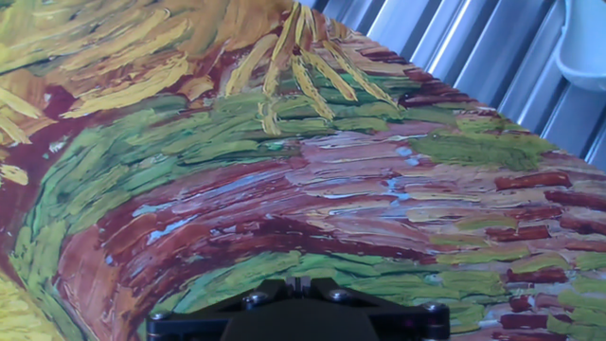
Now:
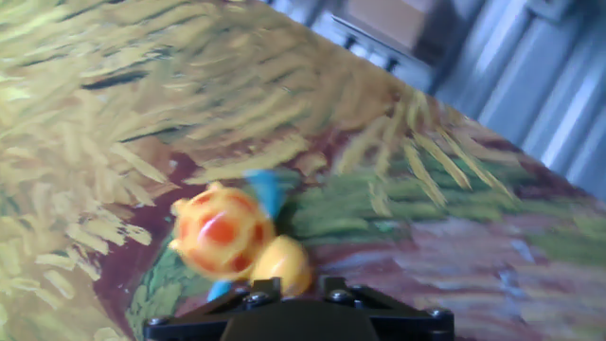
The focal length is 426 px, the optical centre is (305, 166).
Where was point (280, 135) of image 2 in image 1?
[163, 60]
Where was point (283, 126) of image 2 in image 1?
[165, 50]
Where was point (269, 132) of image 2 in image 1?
[150, 57]
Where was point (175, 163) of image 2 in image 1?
[50, 96]
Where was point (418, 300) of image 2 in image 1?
[310, 213]
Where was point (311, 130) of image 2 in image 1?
[196, 52]
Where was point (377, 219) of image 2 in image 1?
[267, 139]
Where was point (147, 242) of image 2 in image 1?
[24, 182]
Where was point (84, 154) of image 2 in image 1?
out of view
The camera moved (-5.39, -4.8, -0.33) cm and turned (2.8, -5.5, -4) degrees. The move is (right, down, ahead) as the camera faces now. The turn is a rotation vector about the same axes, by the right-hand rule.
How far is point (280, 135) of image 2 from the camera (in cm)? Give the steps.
In image 1: (163, 60)
Lens distortion: small
Without the rotation = (163, 60) rotated by (-2.8, 5.5, 4) degrees = (215, 76)
Shift in x = 215 - 280 = -65 px
Pixels from centre = 215 - 305 = -90 px
Depth = (focal length * move right - pixels from centre * move ahead) / shift = (426 * (-5.39) - (-90) * (-0.33)) / (-65) = (-2296.14 - 29.7) / (-65) = -2325.84 / (-65) = 35.8 cm
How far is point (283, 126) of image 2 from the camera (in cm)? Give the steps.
In image 1: (165, 50)
Lens distortion: small
Without the rotation = (165, 50) rotated by (-2.8, 5.5, 4) degrees = (218, 67)
Shift in x = 218 - 283 = -65 px
Pixels from centre = 218 - 305 = -87 px
Depth = (focal length * move right - pixels from centre * move ahead) / shift = (426 * (-5.39) - (-87) * (-0.33)) / (-65) = (-2296.14 - 28.71) / (-65) = -2324.85 / (-65) = 35.8 cm
